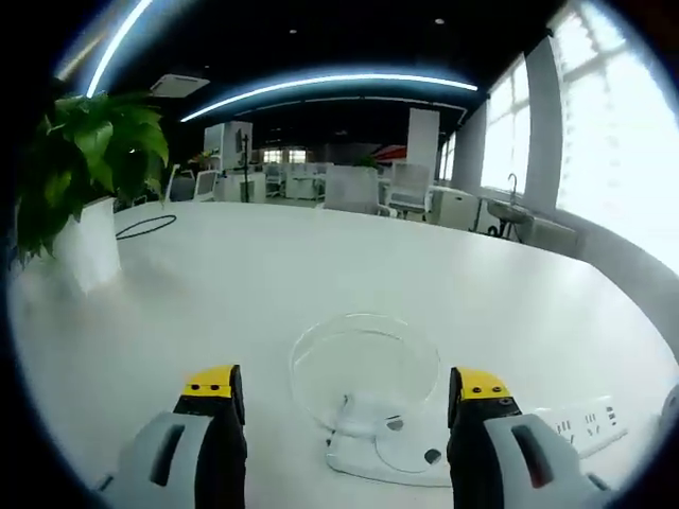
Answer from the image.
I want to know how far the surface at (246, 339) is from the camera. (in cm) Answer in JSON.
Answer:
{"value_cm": 16.8}
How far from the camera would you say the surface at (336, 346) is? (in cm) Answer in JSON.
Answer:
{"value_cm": 17.4}
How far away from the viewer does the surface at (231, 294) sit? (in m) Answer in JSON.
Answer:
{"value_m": 0.228}
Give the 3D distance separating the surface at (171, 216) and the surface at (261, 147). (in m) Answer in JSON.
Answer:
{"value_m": 4.770}
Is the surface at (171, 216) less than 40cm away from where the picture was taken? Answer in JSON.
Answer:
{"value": false}
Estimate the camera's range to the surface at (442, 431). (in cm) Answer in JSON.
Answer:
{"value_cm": 10.2}
